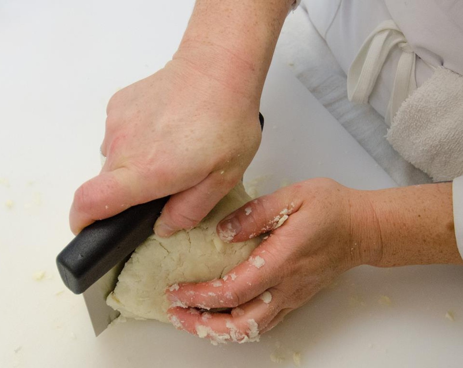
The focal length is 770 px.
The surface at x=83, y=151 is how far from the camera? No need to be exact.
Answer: 634 mm
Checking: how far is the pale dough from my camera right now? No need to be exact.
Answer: 534 mm
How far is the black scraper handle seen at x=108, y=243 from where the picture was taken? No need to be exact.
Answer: 470 mm
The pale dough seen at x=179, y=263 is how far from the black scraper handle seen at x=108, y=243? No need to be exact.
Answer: 77 mm
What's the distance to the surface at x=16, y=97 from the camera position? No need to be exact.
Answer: 659 mm
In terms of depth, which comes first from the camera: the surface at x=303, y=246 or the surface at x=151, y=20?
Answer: the surface at x=303, y=246
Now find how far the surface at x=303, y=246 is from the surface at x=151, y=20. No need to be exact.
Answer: 307 mm
